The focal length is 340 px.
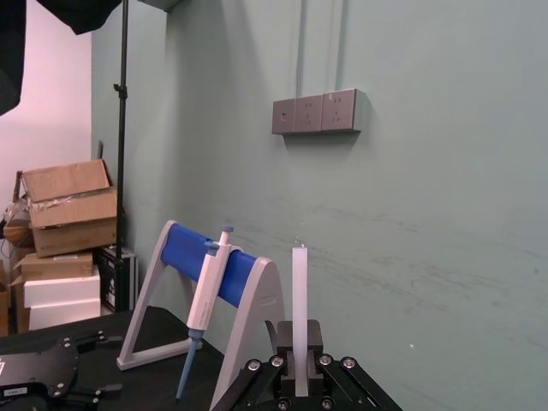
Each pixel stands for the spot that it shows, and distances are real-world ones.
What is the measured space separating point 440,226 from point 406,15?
427 mm

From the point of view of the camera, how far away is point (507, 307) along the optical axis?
21.69 inches

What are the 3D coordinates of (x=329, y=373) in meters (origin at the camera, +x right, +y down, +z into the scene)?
(0.022, 0.069, 0.142)

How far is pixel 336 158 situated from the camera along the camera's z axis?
803 millimetres

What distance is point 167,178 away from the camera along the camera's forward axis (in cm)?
148.2

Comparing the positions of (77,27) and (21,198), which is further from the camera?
(21,198)

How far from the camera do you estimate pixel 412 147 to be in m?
0.667

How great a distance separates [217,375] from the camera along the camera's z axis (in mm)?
622

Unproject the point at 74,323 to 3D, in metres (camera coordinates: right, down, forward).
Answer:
(-0.468, 0.260, 0.772)

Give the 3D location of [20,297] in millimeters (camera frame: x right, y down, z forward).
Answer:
(-1222, 412, 1586)

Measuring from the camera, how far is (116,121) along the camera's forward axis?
2035 mm

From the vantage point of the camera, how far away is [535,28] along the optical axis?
522 mm

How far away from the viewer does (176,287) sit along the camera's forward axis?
4.994 ft

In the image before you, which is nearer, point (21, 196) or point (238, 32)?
point (238, 32)

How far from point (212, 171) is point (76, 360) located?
2.775ft

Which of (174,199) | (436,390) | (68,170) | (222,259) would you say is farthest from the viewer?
(68,170)

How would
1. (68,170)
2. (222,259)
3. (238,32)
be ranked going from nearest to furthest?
(222,259)
(238,32)
(68,170)

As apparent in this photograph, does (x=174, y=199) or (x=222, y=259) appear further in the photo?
(x=174, y=199)

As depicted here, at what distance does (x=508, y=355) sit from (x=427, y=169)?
344mm

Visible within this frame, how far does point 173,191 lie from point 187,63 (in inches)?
20.47

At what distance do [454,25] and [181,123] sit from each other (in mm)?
1043

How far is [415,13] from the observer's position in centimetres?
66.0

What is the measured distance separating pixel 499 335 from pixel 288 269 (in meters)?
0.503
